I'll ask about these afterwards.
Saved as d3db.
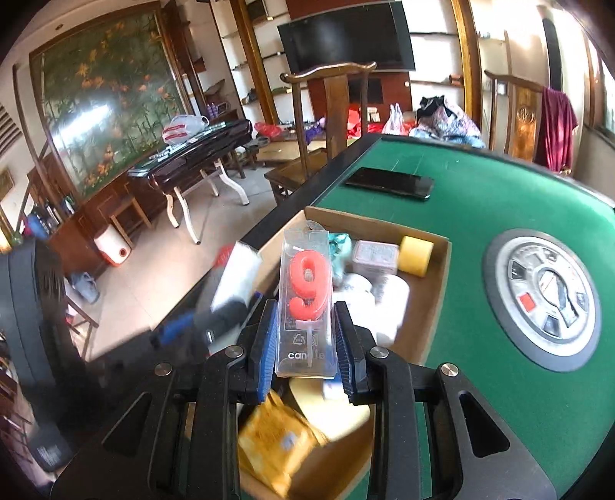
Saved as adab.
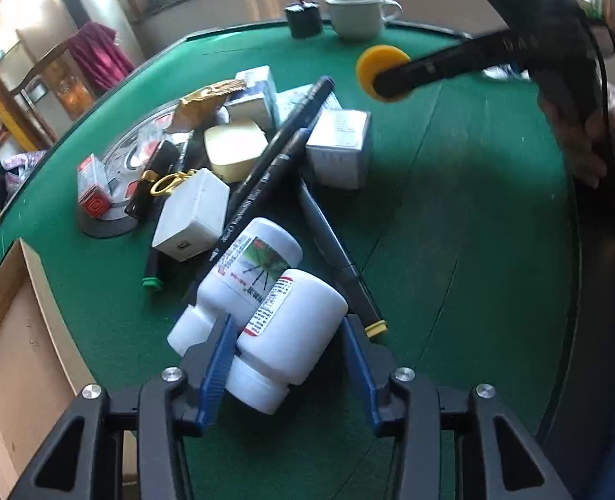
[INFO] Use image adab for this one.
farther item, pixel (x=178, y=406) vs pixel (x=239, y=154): pixel (x=239, y=154)
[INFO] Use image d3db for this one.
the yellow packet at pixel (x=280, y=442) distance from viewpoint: 0.12 metres
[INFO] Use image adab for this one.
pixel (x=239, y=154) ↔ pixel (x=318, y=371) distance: 0.15 metres
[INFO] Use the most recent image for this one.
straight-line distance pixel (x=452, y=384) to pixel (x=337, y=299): 0.08 metres
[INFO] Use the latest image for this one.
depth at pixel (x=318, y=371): 0.13 metres
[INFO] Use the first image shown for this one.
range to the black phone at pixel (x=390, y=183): 0.39 metres
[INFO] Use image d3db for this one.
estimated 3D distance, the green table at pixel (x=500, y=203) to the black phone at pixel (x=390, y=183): 0.21 metres
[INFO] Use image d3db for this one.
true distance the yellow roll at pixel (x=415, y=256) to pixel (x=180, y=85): 3.42 metres
